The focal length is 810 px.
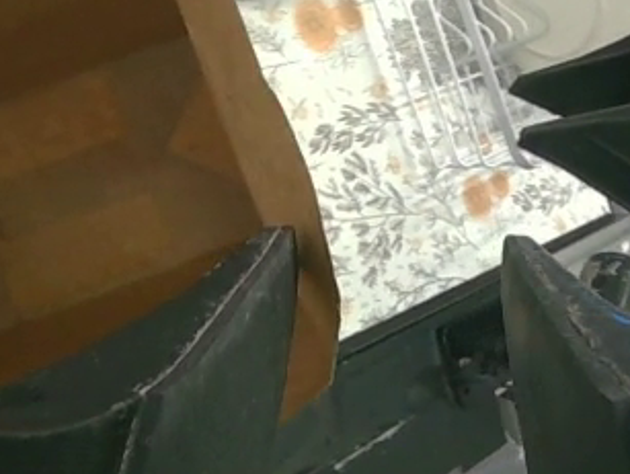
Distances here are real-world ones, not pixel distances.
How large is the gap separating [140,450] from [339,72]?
23.03 inches

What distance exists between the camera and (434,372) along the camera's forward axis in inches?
25.72

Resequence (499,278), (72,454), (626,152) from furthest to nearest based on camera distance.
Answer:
1. (499,278)
2. (626,152)
3. (72,454)

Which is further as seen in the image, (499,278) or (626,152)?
(499,278)

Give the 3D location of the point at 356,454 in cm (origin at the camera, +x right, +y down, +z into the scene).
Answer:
(3.1, 15.3, 59.1)

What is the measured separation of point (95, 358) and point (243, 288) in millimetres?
26

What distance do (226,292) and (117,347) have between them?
20 millimetres

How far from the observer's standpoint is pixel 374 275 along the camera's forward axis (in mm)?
627

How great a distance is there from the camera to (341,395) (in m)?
0.589

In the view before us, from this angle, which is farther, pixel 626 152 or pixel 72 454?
pixel 626 152

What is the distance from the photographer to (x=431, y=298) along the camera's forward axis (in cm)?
66.6

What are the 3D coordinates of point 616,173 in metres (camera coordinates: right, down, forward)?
(0.161, -0.033, 0.414)

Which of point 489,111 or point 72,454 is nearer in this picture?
point 72,454

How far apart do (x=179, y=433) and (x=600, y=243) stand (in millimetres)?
832

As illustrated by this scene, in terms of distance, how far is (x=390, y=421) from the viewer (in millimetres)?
618

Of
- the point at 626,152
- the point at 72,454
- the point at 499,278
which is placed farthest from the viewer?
the point at 499,278

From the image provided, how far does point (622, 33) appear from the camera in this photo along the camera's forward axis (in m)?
0.615

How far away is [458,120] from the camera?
72.1cm

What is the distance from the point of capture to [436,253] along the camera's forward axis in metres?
0.676

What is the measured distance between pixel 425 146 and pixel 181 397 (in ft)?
2.050

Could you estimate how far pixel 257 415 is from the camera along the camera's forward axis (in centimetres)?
11.7

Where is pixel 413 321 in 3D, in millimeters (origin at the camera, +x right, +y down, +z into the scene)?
(79, 66, 647)

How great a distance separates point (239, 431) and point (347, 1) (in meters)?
0.588
